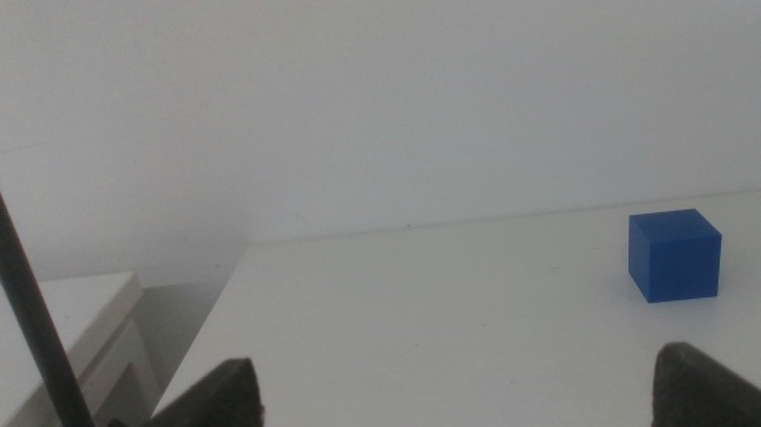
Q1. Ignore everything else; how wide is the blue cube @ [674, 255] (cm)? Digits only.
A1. 6.5

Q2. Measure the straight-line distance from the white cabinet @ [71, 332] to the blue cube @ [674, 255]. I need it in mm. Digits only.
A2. 472

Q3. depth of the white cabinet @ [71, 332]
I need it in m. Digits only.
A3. 0.523

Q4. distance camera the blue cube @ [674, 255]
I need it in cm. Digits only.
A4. 46.1

